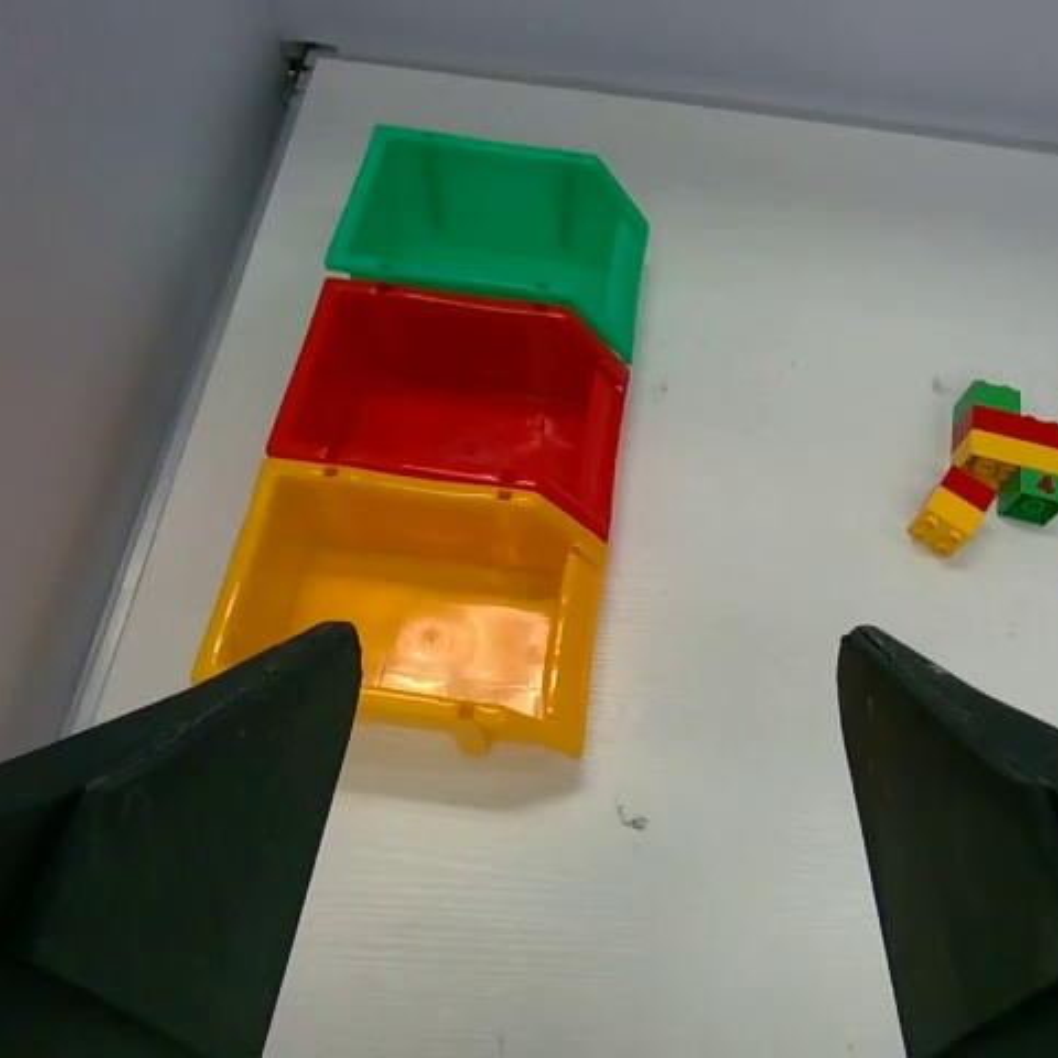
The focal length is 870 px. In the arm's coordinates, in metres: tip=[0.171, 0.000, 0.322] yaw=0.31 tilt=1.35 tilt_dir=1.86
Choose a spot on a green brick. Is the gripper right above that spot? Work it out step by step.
Green brick: pixel (1032, 497)
Going straight down, the gripper lands at: (552, 860)
Error right in the image: about 0.281 m
Error up in the image: about 0.206 m
Image right, in the arm's axes = (cos(yaw), sin(yaw)) = (cos(0.31), sin(0.31)) = (0.952, 0.305)
Image up, in the arm's axes = (-sin(yaw), cos(yaw)) = (-0.305, 0.952)
Move = error right * image right + error up * image up = 0.281 * (0.952, 0.305) + 0.206 * (-0.305, 0.952) = (0.205, 0.282) m
New position = tip + move = (0.171, 0.000) + (0.205, 0.282) = (0.376, 0.282) m
Distance to move = sqrt(0.205^2 + 0.282^2) = 0.349 m
Lined up (within 0.02 m)? 0.349 >= 0.02, so no
